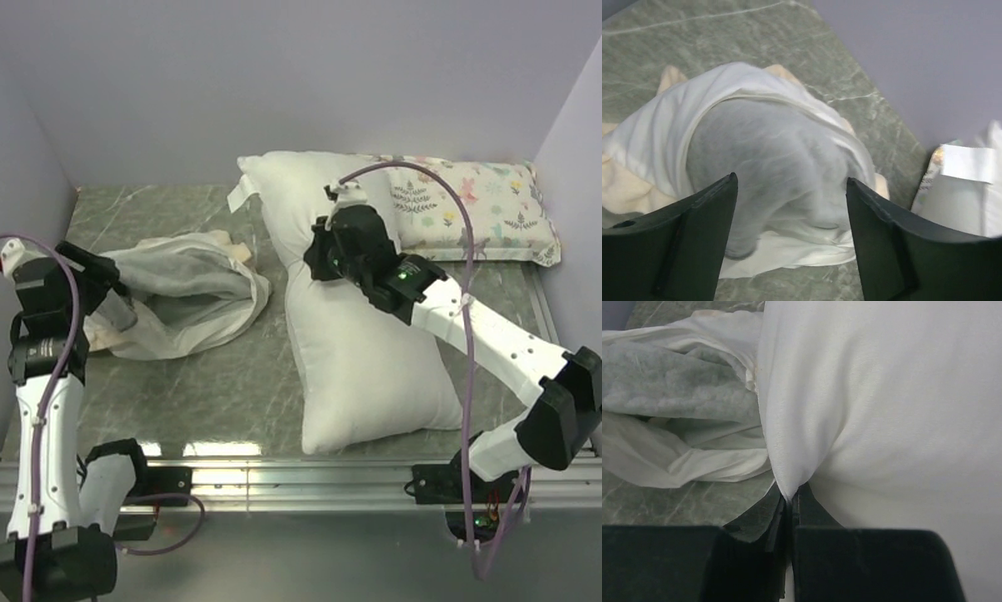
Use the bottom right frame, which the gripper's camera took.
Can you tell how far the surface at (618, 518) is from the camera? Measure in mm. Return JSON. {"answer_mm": 494}
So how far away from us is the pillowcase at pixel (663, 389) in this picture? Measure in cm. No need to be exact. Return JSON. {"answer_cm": 35}
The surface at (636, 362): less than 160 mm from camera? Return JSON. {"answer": false}
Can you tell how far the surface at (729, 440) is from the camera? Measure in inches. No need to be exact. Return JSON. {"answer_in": 18}
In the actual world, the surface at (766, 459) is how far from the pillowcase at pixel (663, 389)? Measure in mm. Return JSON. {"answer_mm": 171}
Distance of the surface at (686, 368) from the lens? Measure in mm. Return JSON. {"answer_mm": 357}
